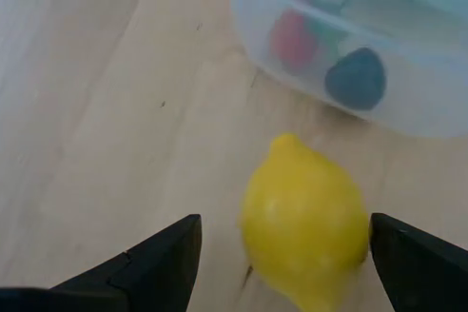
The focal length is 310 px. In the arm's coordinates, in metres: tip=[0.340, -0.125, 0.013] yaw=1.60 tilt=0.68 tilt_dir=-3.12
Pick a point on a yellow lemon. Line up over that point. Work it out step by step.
Yellow lemon: at (303, 224)
Spot straight below the gripper: (277, 228)
Offset right in the picture ≈ 0.007 m
Offset up in the picture ≈ -0.002 m
Picture right, in the arm's axes = (cos(yaw), sin(yaw)) = (cos(1.60), sin(1.60)) = (-0.029, 1.000)
Picture up, in the arm's axes = (-sin(yaw), cos(yaw)) = (-1.000, -0.029)
Move = offset right × picture right + offset up × picture up = 0.007 × (-0.029, 1.000) + (-0.002) × (-1.000, -0.029) = (0.002, 0.007) m
New position = tip + move = (0.340, -0.125) + (0.002, 0.007) = (0.342, -0.118) m
Distance to move = √(0.002² + 0.007²) = 0.007 m
Lined up before the move (within 0.02 m)? 0.007 < 0.02, so yes
